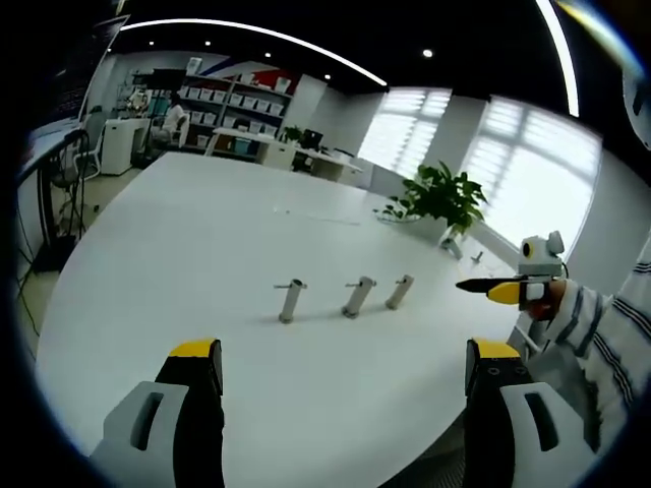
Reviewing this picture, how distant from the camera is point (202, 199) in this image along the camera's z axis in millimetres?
441

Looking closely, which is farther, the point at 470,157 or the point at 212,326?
the point at 470,157

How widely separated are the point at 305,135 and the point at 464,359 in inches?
149.03

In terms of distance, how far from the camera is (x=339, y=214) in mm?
727

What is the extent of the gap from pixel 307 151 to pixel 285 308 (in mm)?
3182

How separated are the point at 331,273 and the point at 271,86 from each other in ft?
17.62

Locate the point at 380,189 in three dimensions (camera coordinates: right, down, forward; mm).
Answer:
(299, -434, 1525)

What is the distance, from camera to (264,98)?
151.87 inches

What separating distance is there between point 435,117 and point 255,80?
3.99 metres

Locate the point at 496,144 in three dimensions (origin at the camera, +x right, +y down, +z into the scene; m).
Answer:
(1.931, -1.280, 1.906)

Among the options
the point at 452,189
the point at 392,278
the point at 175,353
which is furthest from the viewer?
the point at 452,189

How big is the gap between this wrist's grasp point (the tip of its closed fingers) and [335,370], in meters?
0.13

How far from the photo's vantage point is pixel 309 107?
4510 mm

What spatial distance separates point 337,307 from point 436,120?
138.51 inches

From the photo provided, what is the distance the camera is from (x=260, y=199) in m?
0.57

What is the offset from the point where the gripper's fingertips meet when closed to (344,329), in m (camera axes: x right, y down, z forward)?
(0.002, 0.053, 0.166)

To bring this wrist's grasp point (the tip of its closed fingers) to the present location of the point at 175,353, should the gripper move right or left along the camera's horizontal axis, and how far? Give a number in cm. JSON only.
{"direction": "left", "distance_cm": 8.3}

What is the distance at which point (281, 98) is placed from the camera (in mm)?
4016

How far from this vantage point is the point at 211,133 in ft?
12.11

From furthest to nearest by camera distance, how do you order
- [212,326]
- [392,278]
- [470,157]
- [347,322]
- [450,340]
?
1. [470,157]
2. [392,278]
3. [450,340]
4. [347,322]
5. [212,326]

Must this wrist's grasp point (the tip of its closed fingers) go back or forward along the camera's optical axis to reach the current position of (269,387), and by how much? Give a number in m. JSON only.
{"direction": "forward", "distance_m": 0.055}

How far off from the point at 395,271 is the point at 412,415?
346 mm

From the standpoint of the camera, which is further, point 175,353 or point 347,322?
point 347,322

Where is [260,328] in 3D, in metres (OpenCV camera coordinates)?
(-0.094, 0.095, 0.231)

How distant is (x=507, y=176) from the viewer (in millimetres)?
1843

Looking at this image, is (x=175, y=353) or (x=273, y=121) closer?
(x=175, y=353)

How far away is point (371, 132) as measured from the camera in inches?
155.31
